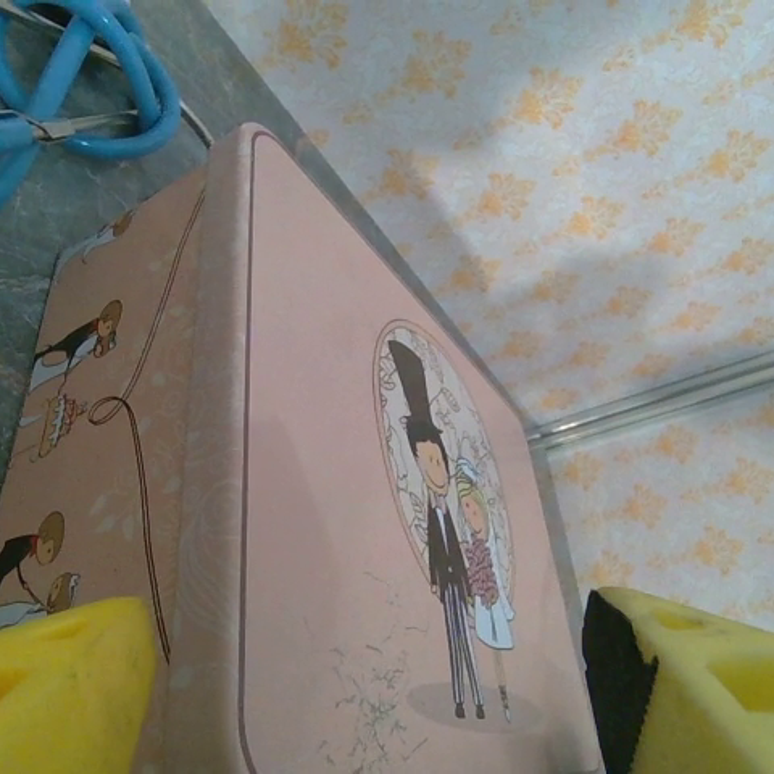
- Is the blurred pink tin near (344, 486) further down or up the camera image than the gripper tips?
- The blurred pink tin near (344, 486) is further up in the camera image.
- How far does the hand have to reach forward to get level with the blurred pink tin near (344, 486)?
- About 5.7 cm, forward only.
